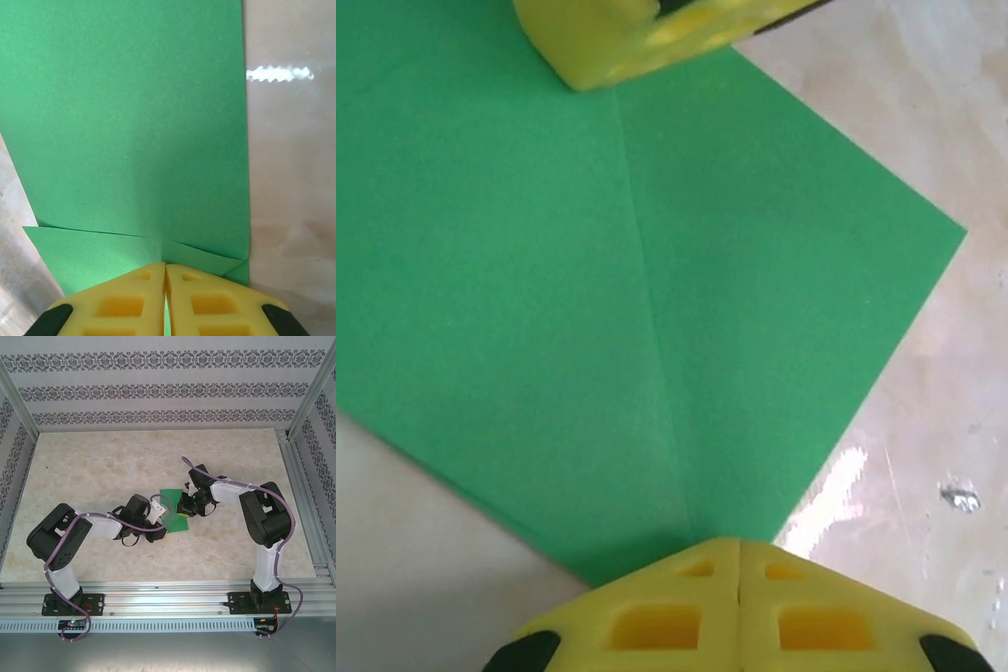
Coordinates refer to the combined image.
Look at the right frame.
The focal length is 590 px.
distance, fingertips to the sheet at x=569, y=296 ... 5.3 centimetres
